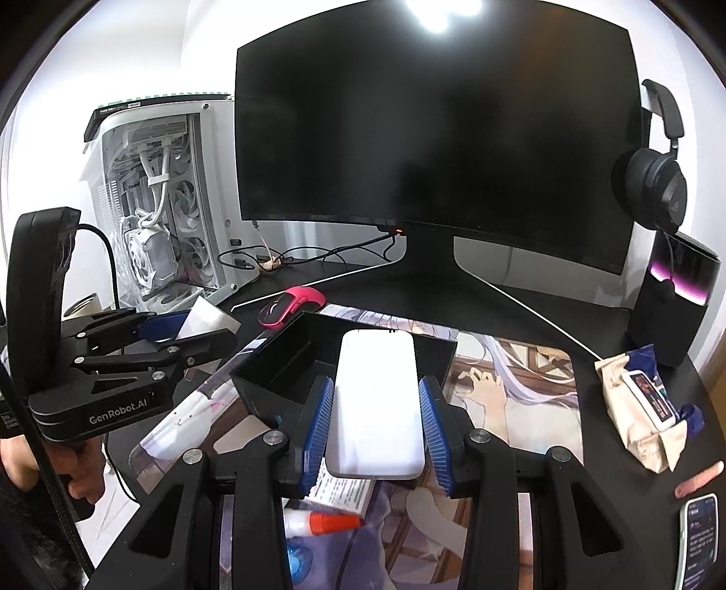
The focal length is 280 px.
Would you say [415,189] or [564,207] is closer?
[564,207]

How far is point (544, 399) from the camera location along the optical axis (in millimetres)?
263

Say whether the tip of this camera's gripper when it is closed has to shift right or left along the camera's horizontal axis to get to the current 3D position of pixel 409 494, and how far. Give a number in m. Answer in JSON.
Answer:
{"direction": "right", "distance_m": 0.026}

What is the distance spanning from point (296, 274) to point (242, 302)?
0.472 ft

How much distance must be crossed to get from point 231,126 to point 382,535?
0.629 metres

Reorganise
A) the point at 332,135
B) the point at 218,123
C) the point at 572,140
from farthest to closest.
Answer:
the point at 218,123 → the point at 332,135 → the point at 572,140

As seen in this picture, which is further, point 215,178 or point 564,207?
point 215,178

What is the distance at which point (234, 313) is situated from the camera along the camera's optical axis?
45.8 centimetres

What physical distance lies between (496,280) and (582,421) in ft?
1.130

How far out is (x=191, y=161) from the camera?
14.20 inches

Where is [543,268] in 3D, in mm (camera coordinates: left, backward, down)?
(-325, -466, -92)

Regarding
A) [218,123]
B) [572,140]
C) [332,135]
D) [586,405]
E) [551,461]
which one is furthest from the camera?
[218,123]

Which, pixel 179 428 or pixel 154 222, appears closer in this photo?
pixel 179 428

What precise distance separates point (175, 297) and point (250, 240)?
0.196 m

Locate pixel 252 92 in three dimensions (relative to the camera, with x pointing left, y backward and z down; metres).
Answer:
(0.203, -0.314, -0.367)

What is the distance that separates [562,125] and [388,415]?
0.336 metres

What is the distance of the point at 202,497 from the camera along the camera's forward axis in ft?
0.165

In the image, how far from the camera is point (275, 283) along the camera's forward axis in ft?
1.824

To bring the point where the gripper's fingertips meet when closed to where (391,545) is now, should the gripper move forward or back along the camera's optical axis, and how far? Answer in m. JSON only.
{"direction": "forward", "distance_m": 0.026}

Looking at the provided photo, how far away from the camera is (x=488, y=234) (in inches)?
12.16

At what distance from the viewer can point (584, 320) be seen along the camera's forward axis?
0.387 meters

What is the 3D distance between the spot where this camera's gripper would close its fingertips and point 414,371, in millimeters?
20

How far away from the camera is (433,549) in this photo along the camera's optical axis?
0.149m

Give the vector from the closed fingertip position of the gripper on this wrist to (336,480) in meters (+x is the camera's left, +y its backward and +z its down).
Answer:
(0.031, -0.060, 0.092)

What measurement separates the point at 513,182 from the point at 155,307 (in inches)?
24.66

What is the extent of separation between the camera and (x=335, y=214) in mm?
378

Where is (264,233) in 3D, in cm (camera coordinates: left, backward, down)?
(30.2, -69.1, -22.5)
